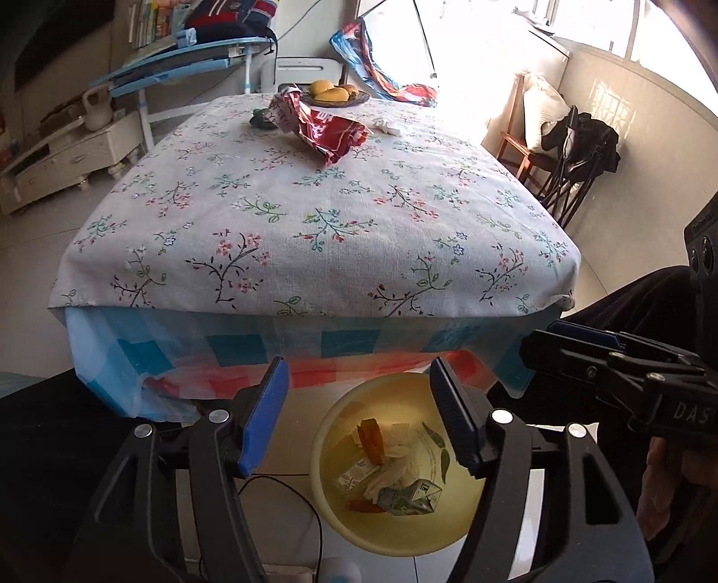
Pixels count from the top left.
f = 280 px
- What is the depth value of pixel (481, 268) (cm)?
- Seen from the camera, pixel (481, 268) lies at a depth of 18.9 centimetres.
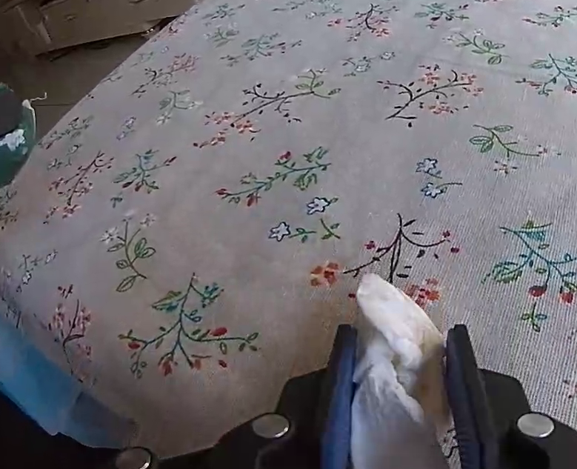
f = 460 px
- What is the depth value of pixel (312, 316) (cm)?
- Seen from the camera, pixel (312, 316) lies at a depth of 14.6 centimetres.
